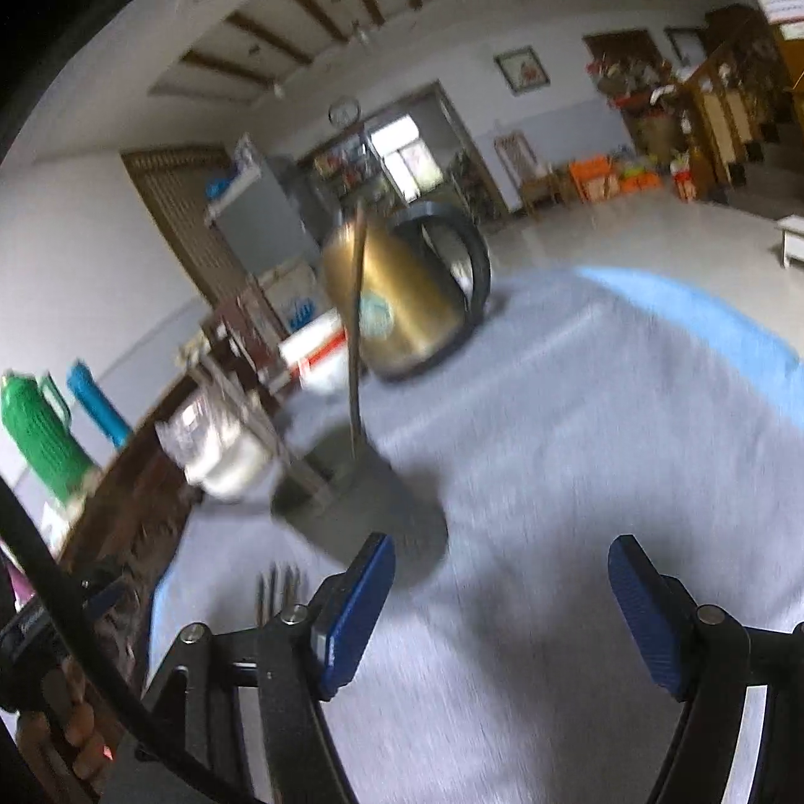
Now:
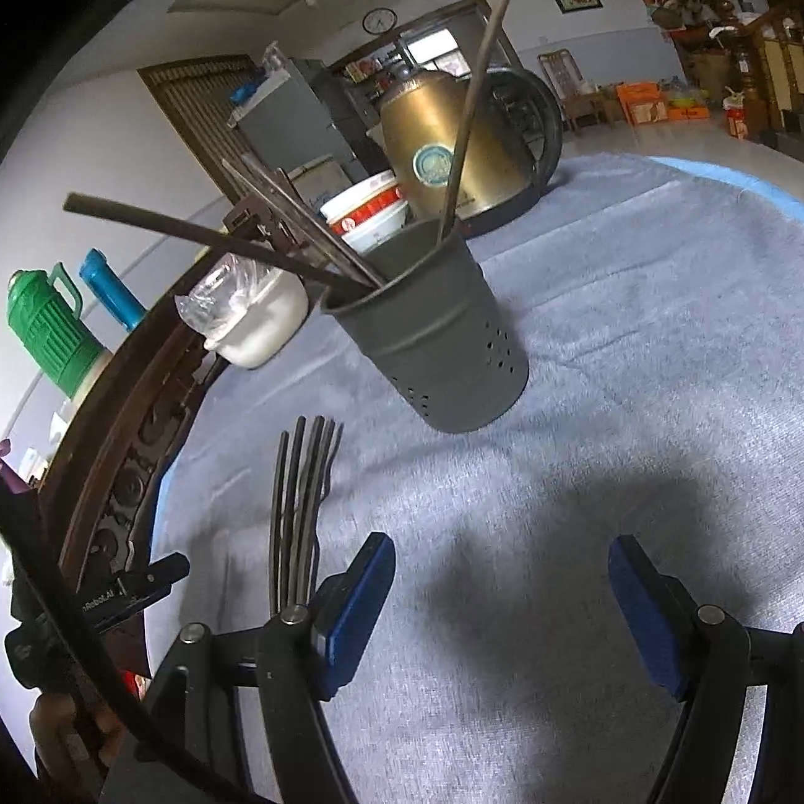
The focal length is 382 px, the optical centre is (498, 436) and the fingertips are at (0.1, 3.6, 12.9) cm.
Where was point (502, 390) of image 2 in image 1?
[422, 564]
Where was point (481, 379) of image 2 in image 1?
[401, 560]
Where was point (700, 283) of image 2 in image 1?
[606, 433]
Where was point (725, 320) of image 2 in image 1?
[623, 475]
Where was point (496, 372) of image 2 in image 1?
[411, 550]
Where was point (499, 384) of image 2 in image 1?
[418, 559]
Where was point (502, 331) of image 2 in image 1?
[414, 518]
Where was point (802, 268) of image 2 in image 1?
[706, 400]
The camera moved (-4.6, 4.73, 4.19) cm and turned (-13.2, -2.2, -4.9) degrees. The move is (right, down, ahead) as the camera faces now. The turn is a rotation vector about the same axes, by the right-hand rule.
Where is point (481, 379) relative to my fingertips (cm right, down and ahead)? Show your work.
Match in image 1: (401, 560)
Lens distortion: too large to triangulate
Estimated depth ≈ 19.7 cm
Right of the camera = (x - centre x) * depth / focal length = (481 - 498) * 19.7 / 382 = -0.9 cm
Down from the camera = (y - centre y) * depth / focal length = (379 - 436) * 19.7 / 382 = -2.9 cm
Offset = (right, down, depth) - fingertips = (-0.9, -2.9, 19.7) - (0.1, 3.6, 12.9) = (-1.0, -6.5, 6.8) cm
Between the fingers? no
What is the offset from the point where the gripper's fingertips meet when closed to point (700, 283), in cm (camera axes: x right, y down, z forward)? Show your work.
Match in image 1: (606, 433)
Lens distortion: too large to triangulate
Estimated depth ≈ 21.0 cm
Right of the camera ≈ 13.3 cm
Down from the camera ≈ -10.0 cm
Offset = (right, down, depth) - fingertips = (13.3, -10.0, 21.0) - (0.1, 3.6, 12.9) = (13.2, -13.6, 8.1) cm
Between the fingers? no
